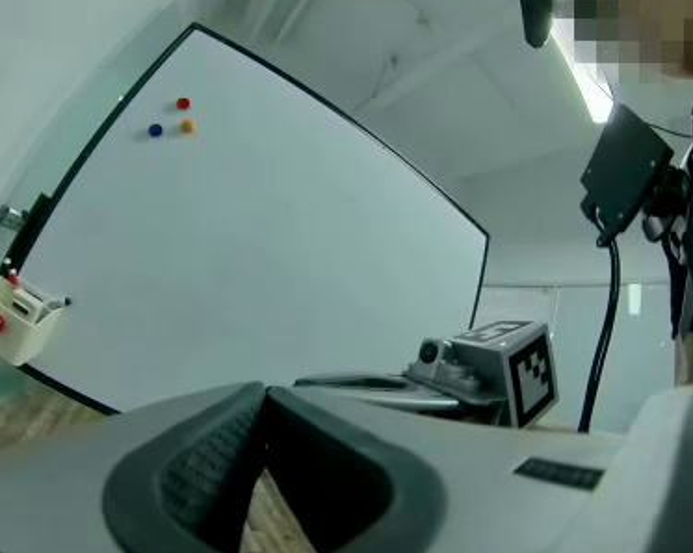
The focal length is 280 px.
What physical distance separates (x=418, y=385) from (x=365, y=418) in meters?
0.140

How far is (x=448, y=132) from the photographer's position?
2995mm

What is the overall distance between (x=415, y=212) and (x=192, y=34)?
2.552ft

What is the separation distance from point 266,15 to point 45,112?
2050mm

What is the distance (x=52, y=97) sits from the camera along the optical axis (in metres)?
0.524

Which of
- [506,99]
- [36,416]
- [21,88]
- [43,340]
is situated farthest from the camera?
[506,99]

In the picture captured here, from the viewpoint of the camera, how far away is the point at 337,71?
8.182 feet

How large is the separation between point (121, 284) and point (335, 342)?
0.473m

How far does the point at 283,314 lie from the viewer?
58.4 centimetres

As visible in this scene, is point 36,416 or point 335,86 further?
point 335,86

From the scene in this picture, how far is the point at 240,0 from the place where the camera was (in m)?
1.676

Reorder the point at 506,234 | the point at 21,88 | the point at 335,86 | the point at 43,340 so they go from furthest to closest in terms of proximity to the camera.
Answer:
the point at 506,234 > the point at 335,86 > the point at 21,88 > the point at 43,340

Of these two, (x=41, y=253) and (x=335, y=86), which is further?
(x=335, y=86)

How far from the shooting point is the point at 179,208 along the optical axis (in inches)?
18.33

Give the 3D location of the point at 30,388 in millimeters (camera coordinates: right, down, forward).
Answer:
(-1831, 789, 976)

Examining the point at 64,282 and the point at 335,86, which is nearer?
the point at 64,282

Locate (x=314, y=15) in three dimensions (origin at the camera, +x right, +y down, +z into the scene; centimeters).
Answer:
(-12.9, -230.2, 189.7)

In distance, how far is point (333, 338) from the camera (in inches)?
25.75

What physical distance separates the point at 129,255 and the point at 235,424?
0.495m

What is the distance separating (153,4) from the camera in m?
0.746

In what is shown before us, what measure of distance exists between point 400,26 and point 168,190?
2538 millimetres

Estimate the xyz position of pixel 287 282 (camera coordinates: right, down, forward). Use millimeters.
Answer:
(-125, 15, 591)

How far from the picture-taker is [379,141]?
0.768m
